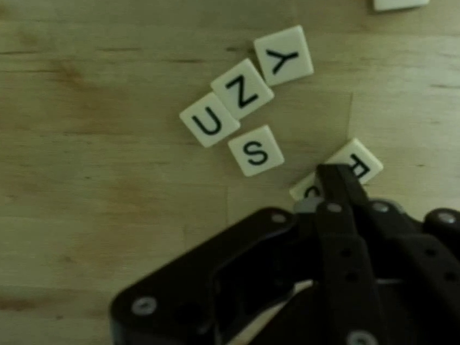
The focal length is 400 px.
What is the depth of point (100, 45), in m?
0.157
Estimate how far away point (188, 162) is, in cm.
17.8
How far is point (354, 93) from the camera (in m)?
0.160
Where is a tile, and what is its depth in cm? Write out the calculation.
Position in the image: (282, 50)
Edges: (260, 63), (308, 48)
Size in the image = √((308 − 260)² + (63 − 48)²) = 50 px
Real size ≈ 1.9 cm
Depth = focal length × real size / size in the image = 400 × 1.9 / 50 = 15.2 cm
